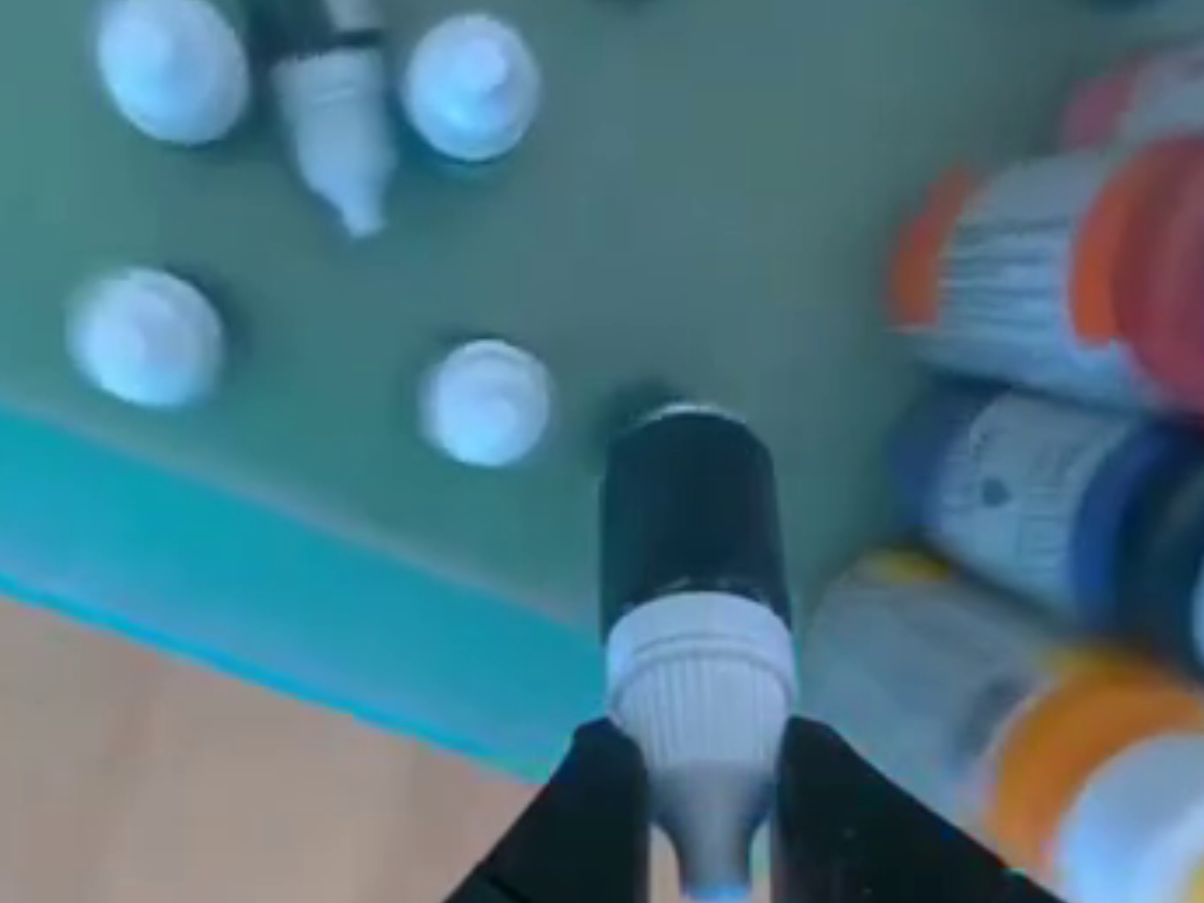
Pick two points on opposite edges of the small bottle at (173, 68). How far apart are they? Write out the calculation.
Physical size ≈ 2.0 cm
Edges: (99, 68), (246, 68)
Apparent size = 246 - 99 = 147 px
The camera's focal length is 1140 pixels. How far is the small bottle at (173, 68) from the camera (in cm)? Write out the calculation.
Depth = focal length · physical size / apparent size = 1140 · 2.0 / 147 = 15.5 cm
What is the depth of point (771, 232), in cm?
19.5
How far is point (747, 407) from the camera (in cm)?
20.3
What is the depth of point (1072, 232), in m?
0.143
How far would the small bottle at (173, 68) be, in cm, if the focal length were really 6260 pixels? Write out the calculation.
Depth = focal length · physical size / apparent size = 6260 · 2.0 / 147 = 85.2 cm
